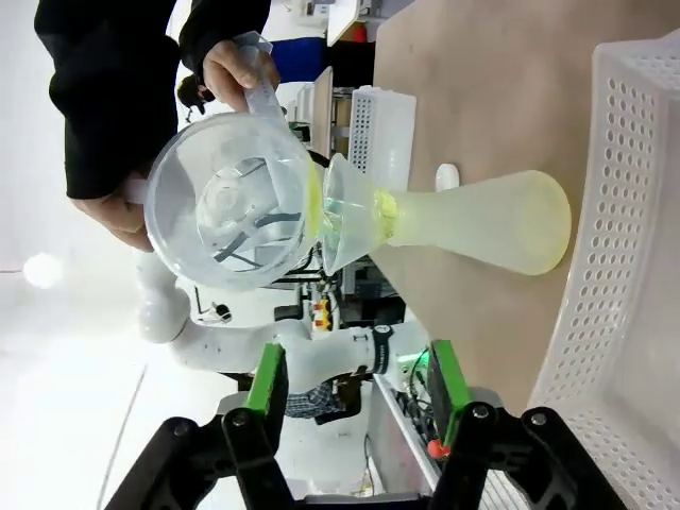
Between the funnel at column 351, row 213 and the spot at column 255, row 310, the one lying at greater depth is the spot at column 255, row 310.
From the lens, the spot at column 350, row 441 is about two hundred eighty-four centimetres away.
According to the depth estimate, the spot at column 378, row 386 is one hundred nineteen centimetres from the camera.
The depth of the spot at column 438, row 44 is fifty-five centimetres.
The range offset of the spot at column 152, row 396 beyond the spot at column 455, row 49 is two hundred thirty-six centimetres.
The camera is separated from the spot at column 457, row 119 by fifty-two centimetres.
